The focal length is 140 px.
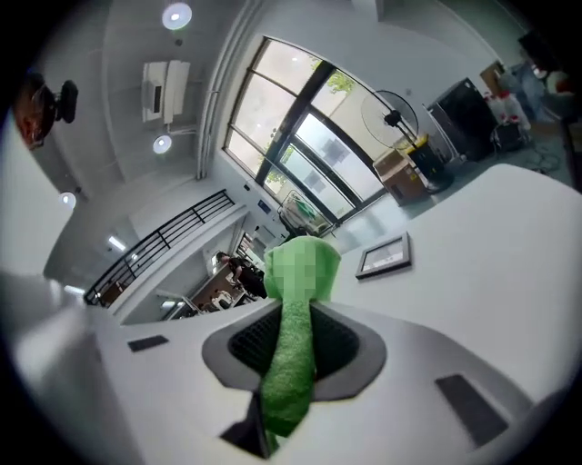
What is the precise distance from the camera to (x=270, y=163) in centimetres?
351.5

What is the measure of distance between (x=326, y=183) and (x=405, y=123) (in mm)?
2077

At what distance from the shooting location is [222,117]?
9.684ft

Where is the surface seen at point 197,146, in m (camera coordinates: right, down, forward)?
(-3.496, -3.020, 3.791)

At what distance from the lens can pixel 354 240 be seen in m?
2.363

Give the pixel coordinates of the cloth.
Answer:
(293, 350)

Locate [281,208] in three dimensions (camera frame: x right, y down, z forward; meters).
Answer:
(-0.428, -0.673, 3.956)

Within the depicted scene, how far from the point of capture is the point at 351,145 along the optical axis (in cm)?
238.1

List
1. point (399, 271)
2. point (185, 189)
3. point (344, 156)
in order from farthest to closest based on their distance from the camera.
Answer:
point (185, 189) → point (344, 156) → point (399, 271)

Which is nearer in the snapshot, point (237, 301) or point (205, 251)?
point (237, 301)

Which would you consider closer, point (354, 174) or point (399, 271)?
point (399, 271)

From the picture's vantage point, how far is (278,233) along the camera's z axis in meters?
4.611

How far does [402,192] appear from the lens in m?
1.676

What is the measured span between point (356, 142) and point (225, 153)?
404.7 centimetres

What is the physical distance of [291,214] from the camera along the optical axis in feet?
11.326

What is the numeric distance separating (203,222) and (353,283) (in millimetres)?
4752

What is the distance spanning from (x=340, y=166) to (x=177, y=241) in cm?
477.9

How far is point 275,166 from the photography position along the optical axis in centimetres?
345.4
